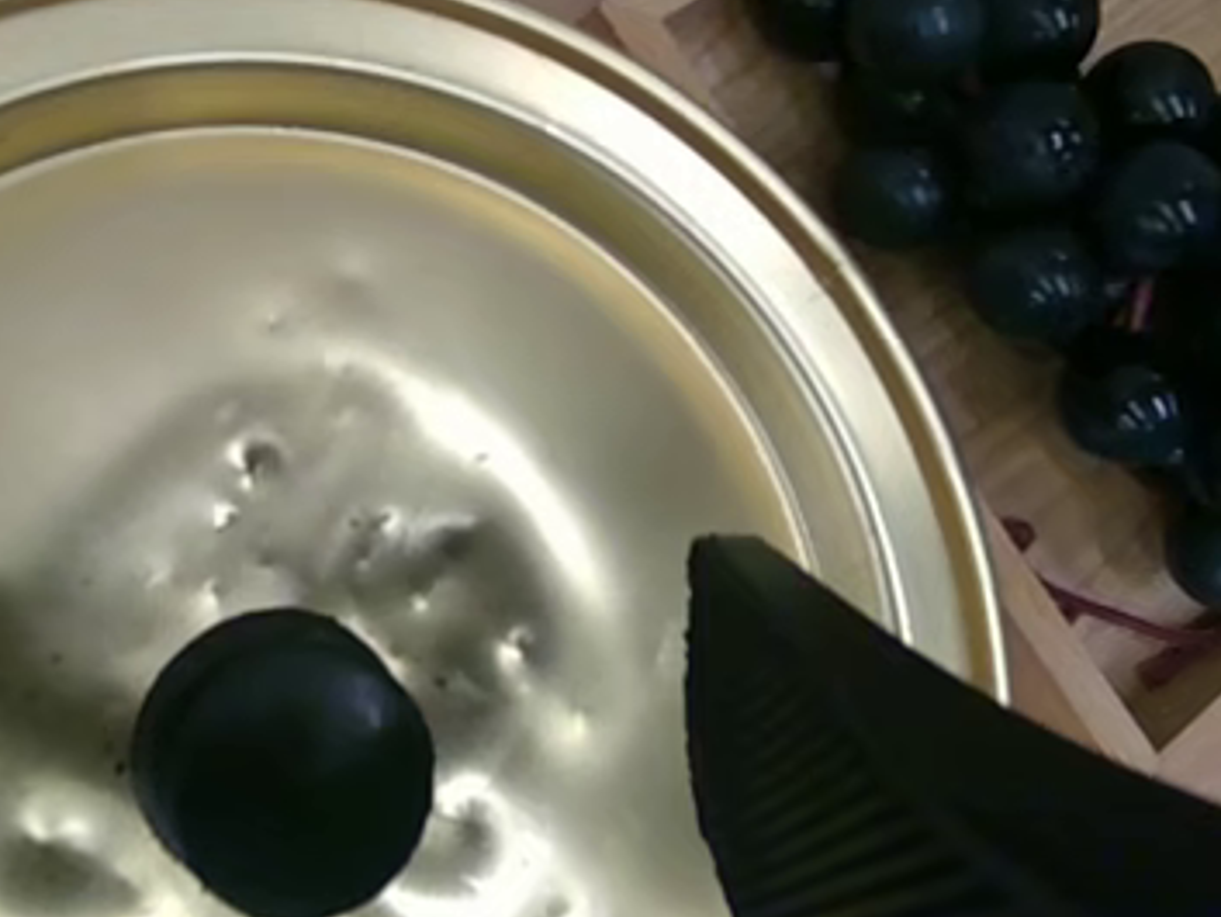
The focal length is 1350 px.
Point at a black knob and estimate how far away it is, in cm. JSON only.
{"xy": [285, 763], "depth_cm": 11.5}
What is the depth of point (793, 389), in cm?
16.2
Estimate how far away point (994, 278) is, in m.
0.208
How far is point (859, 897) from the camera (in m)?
0.080
